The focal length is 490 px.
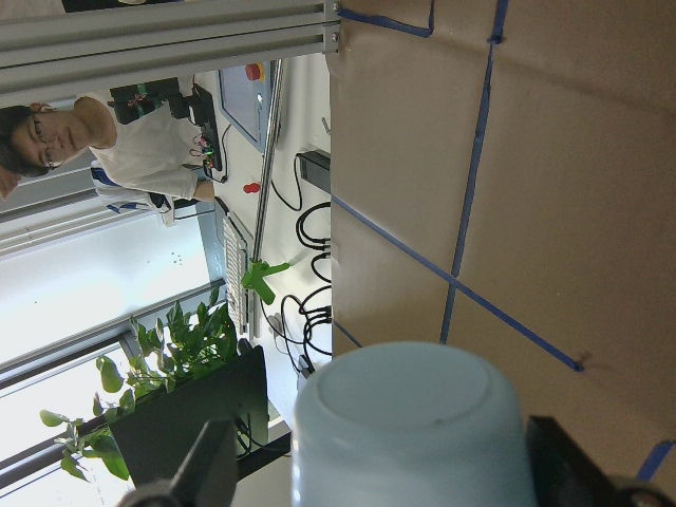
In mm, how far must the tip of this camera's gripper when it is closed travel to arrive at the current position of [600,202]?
303

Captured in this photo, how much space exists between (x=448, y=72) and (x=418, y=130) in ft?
0.24

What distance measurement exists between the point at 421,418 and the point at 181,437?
100.0 centimetres

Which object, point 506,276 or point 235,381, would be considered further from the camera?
point 235,381

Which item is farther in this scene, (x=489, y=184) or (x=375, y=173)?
(x=375, y=173)

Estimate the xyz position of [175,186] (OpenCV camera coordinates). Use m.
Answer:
(-0.544, -0.208, 1.582)

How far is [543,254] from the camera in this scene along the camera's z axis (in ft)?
1.43

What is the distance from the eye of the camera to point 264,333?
1411 millimetres

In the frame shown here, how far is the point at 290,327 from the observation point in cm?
120.9

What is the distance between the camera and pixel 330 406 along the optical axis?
12.1 centimetres

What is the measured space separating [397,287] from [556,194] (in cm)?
27.8

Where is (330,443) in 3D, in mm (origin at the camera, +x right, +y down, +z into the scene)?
(-3, 45, 114)

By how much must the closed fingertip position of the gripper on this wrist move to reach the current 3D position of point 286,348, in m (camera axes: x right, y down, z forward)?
(-0.159, 0.193, 1.114)

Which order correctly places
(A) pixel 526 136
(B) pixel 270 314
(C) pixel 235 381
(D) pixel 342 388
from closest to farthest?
(D) pixel 342 388
(A) pixel 526 136
(C) pixel 235 381
(B) pixel 270 314

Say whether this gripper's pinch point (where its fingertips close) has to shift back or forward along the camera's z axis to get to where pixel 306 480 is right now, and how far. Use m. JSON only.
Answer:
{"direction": "back", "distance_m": 0.039}

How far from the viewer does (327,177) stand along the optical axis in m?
0.78

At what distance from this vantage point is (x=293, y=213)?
1002 millimetres

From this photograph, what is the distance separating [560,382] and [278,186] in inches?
26.56

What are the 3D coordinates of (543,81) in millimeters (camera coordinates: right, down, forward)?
(156, -132, 381)

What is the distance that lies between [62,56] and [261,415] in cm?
91.3

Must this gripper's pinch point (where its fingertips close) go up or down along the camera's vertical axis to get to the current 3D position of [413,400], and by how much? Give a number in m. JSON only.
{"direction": "up", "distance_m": 0.024}

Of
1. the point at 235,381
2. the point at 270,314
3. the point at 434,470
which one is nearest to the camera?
the point at 434,470

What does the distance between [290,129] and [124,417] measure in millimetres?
594

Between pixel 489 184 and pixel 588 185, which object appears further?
pixel 489 184

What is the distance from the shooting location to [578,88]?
14.19 inches

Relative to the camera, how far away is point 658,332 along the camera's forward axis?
375 millimetres

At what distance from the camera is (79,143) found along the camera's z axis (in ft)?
4.41
